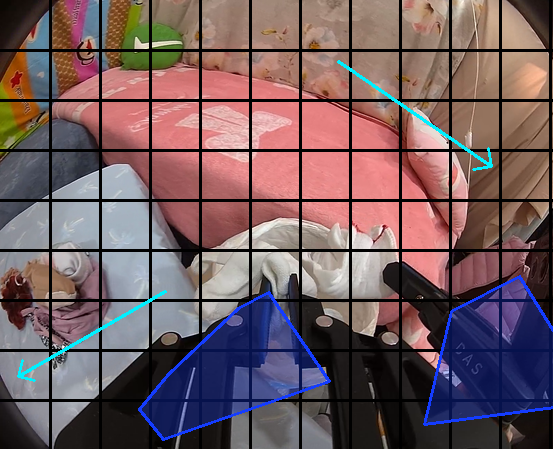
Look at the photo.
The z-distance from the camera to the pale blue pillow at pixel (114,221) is 269 millimetres.
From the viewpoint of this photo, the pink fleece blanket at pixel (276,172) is 385 millimetres away.
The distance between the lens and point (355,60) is 607 millimetres.
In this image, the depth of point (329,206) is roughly 364 millimetres.
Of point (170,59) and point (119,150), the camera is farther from point (170,59).
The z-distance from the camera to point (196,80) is 642 millimetres.
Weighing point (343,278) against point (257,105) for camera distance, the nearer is point (343,278).
